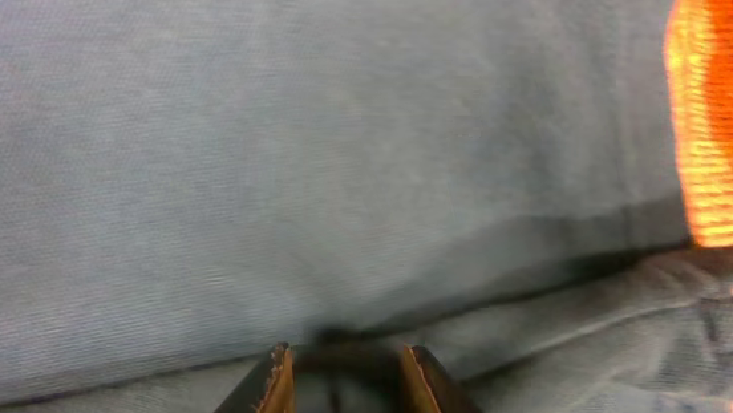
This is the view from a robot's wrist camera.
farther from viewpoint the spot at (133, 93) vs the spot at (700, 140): The spot at (700, 140)
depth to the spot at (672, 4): 12.7 centimeters
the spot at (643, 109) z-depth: 12.7 centimeters
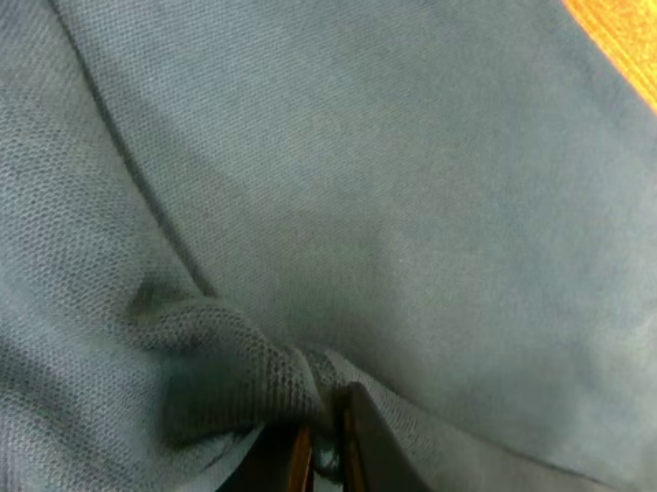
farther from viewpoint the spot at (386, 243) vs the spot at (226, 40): The spot at (386, 243)
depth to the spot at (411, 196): 16.0 centimeters
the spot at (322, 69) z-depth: 14.0 centimeters
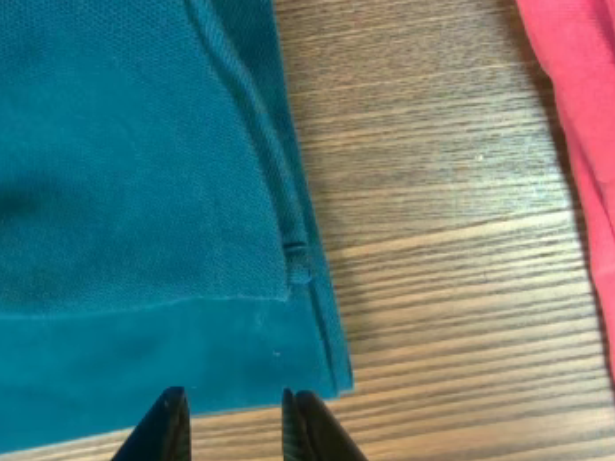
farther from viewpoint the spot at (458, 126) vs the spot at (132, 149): The spot at (458, 126)
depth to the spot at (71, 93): 13.8 centimeters
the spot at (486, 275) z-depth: 21.5 centimeters
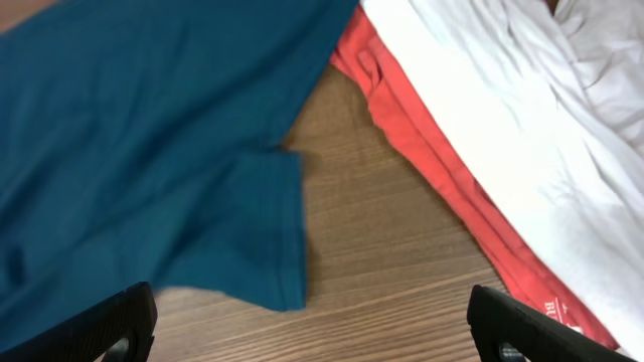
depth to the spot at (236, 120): 33.9 centimeters
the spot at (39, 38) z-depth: 36.5 centimeters
